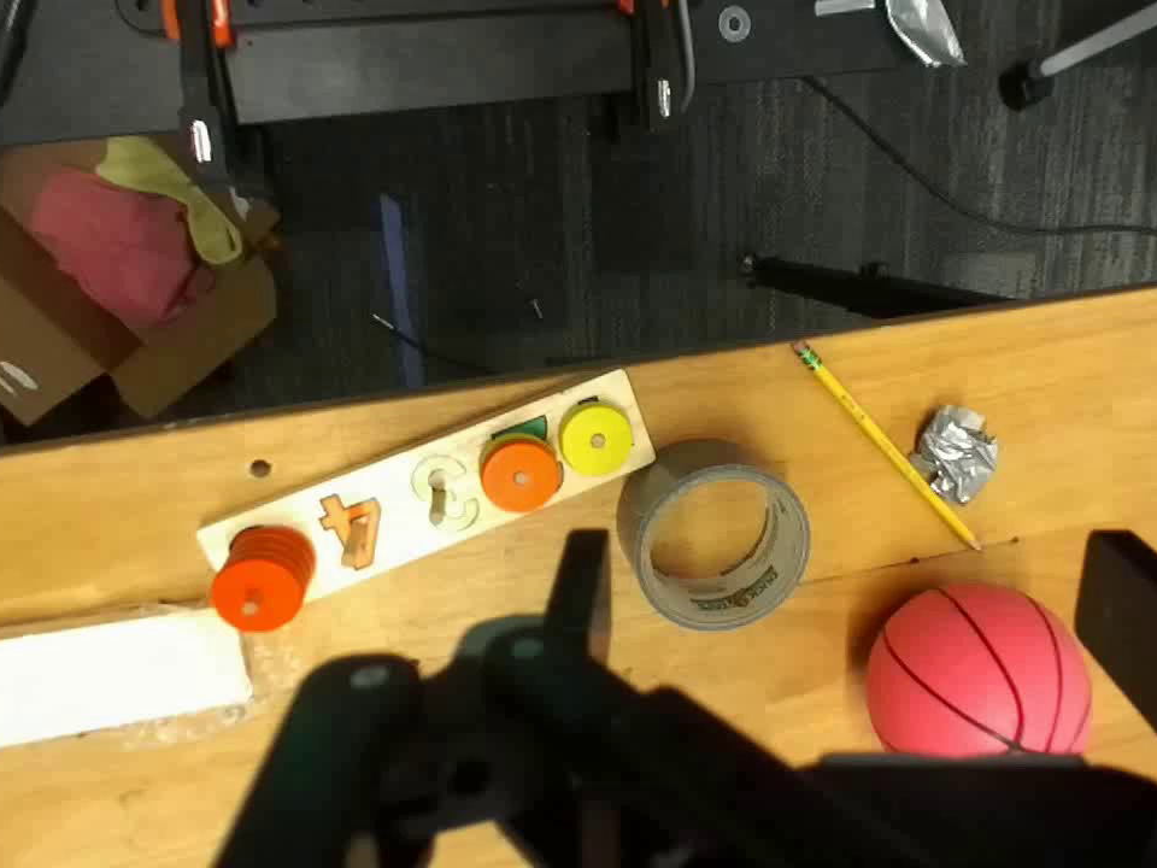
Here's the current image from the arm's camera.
What is the depth value of the peg board at pixel (370,486) in millimeters?
424 mm

Ranking the orange disc at pixel (269,568) and the pencil by distance from the camera, which comes out farther?
the pencil

Estimate depth: the grey tape roll. (Unit: millimeters)
467 mm

